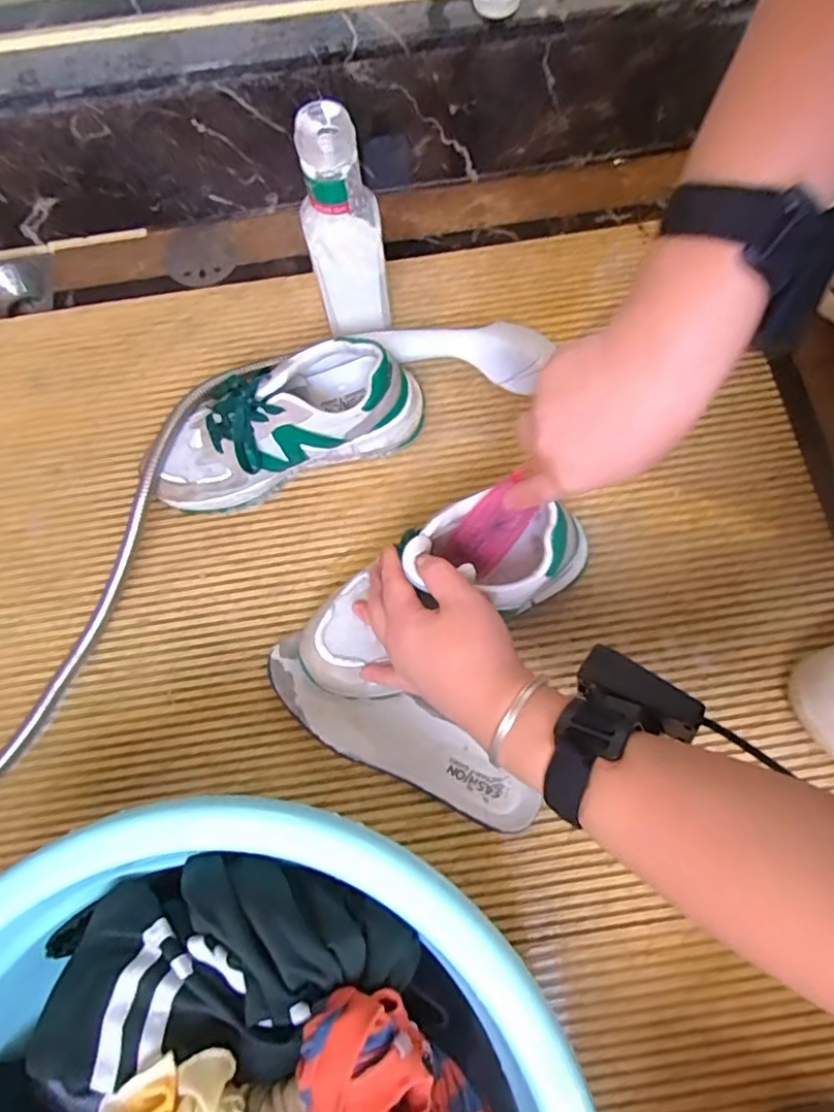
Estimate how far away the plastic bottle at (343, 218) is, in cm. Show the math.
Opposite edges: (323, 99), (356, 334)
Real size across the view ≈ 19.4 cm
Size in the image = √((356 − 323)² + (334 − 99)²) = 237 px
Focal length ≈ 590 px
Distance from the camera = focal length × real size ÷ size in the image = 590 × 19.4 ÷ 237 = 48.3 cm
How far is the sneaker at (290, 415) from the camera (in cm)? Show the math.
Opposite edges: (156, 485), (418, 383)
Real size across the view ≈ 23.8 cm
Size in the image = √((418 − 156)² + (485 − 383)²) = 281 px
Distance from the camera = focal length × real size ÷ size in the image = 590 × 23.8 ÷ 281 = 50.0 cm
